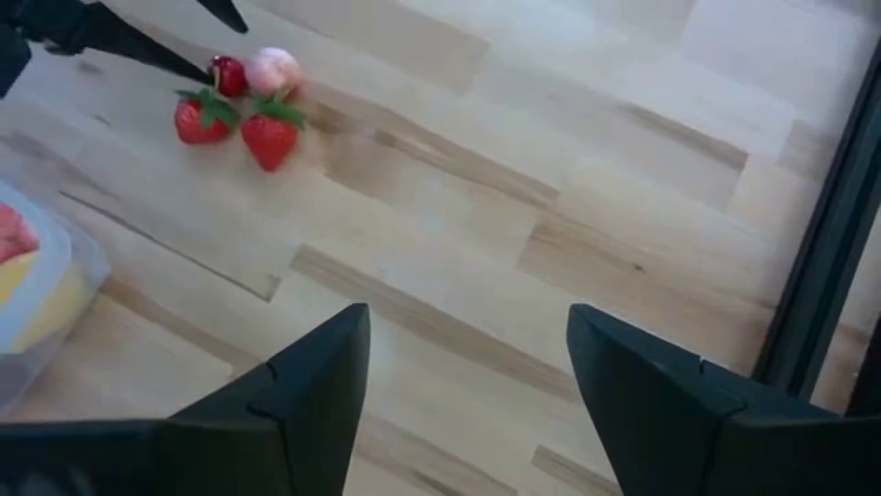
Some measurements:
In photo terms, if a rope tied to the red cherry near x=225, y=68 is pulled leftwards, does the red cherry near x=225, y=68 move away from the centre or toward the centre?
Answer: away from the centre
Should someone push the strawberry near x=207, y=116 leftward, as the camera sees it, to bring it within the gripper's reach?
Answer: no
